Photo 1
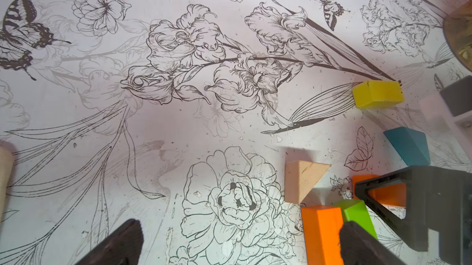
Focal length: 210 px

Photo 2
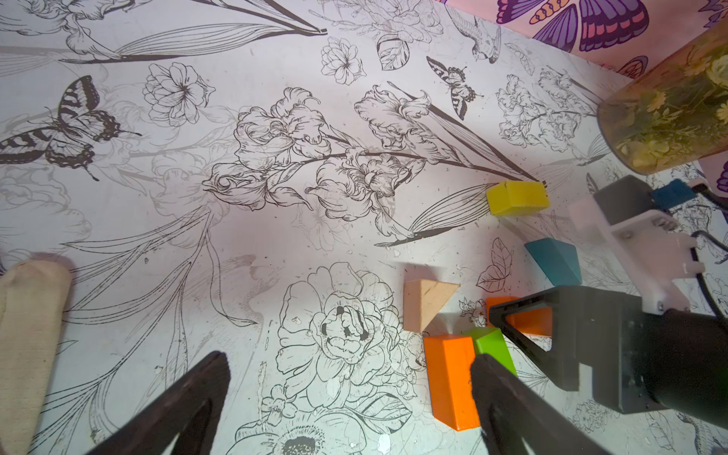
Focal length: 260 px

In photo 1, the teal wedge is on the right.
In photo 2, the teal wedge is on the right.
